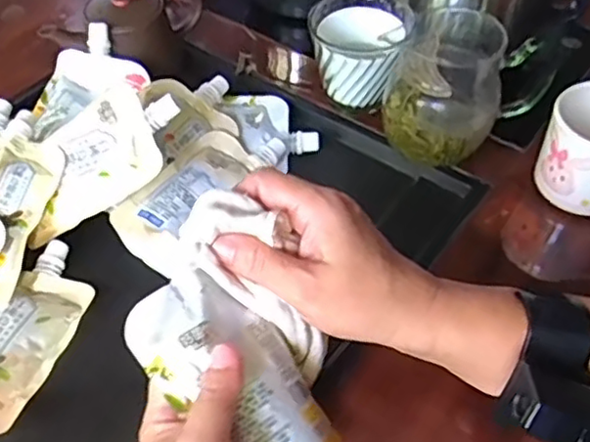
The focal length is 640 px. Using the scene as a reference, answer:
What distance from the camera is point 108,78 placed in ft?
1.845

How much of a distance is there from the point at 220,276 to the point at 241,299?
0.72 inches

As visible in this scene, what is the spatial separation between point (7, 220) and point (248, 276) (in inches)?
8.08

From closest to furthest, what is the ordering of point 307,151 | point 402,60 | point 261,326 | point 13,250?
1. point 261,326
2. point 13,250
3. point 402,60
4. point 307,151

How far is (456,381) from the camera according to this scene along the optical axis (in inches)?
14.68

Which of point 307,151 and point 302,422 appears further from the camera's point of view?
point 307,151

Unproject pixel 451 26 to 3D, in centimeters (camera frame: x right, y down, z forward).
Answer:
(13.0, -16.2, 56.2)

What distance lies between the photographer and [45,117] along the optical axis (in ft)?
1.746

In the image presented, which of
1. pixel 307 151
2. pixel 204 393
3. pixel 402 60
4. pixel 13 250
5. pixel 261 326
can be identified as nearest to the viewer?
pixel 204 393

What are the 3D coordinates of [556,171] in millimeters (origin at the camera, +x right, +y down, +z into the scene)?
(185, -34, 475)

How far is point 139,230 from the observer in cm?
46.6

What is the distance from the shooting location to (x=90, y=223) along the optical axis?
47.7 cm

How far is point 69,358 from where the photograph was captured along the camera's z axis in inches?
16.19

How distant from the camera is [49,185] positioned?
466mm

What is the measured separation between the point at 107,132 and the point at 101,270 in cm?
10.5

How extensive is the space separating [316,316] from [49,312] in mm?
203

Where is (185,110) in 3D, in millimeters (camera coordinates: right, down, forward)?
(-93, -91, 539)

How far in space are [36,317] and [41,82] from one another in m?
0.263

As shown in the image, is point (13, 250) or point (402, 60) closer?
point (13, 250)

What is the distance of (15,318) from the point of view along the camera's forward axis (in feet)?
1.371

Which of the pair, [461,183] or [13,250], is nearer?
[13,250]

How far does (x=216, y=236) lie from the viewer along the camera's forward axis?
34.8cm

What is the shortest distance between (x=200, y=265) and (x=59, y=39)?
319mm
